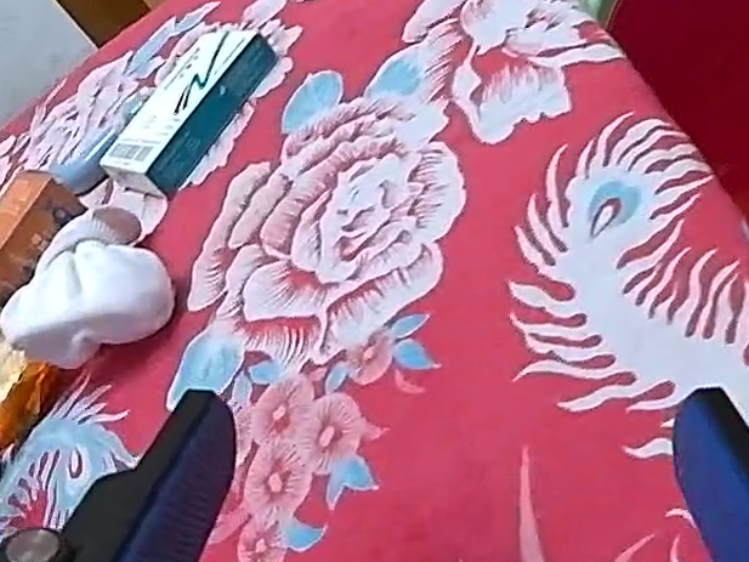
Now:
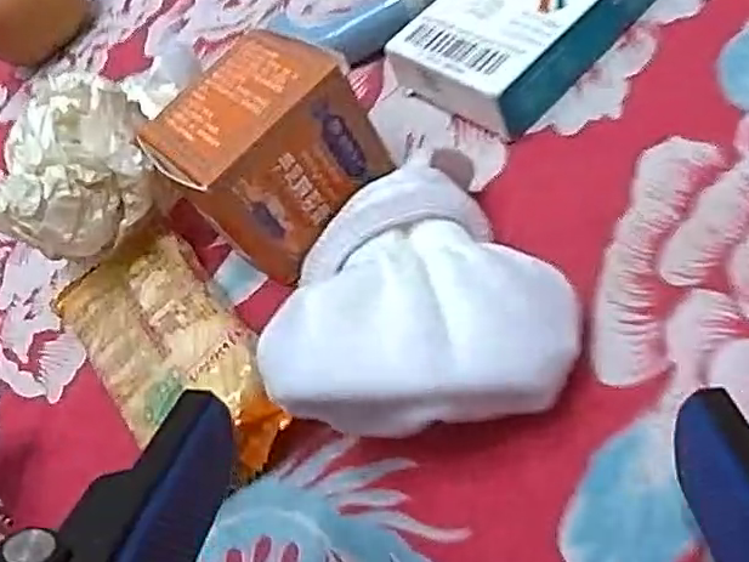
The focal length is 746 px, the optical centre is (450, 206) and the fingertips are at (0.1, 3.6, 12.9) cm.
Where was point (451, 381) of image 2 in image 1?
[81, 314]
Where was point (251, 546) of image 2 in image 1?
[39, 459]
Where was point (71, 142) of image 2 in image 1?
out of view
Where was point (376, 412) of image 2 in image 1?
[60, 344]
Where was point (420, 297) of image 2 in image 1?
[69, 279]
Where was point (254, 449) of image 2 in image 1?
[33, 400]
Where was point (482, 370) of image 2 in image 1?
[97, 306]
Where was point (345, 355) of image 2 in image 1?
[33, 315]
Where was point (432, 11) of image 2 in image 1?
[125, 133]
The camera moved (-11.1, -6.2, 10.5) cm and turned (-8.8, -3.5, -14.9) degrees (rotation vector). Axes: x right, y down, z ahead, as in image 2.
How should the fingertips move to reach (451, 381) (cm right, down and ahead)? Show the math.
Same point in image 1: (81, 314)
Lens distortion: too large to triangulate
Estimated depth ≈ 13.2 cm
Right of the camera = (x - centre x) * depth / focal length = (451 - 450) * 13.2 / 746 = 0.0 cm
Down from the camera = (y - centre y) * depth / focal length = (381 - 206) * 13.2 / 746 = 3.1 cm
Offset = (right, down, depth) - fingertips = (0.0, 3.1, 13.2) - (0.1, 3.6, 12.9) = (-0.1, -0.5, 0.3) cm
Is that point where the fingertips would close? yes
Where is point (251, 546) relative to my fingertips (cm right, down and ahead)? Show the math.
Same point in image 1: (39, 459)
Lens distortion: large, but it has little effect on this depth
Without the rotation = (39, 459) rotated by (8.8, 3.5, 14.9) degrees = (73, 232)
Shift in y = 232 - 546 = -314 px
Pixels from centre = 232 - 206 = 26 px
Depth = (focal length * move down - pixels from centre * move ahead) / shift = (746 * (-6.2) - 26 * 10.5) / (-314) = (-4625.2 - 273) / (-314) = -4898.2 / (-314) = 15.6 cm
Right of the camera ≈ -4.6 cm
Down from the camera ≈ 7.9 cm
Offset = (right, down, depth) - fingertips = (-4.6, 7.9, 15.6) - (0.1, 3.6, 12.9) = (-4.7, 4.3, 2.7) cm
Is that point where the fingertips would close? no
